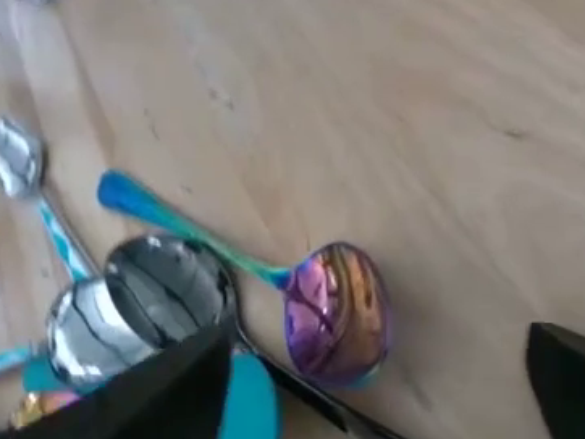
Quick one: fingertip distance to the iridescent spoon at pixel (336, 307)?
1.4 centimeters.

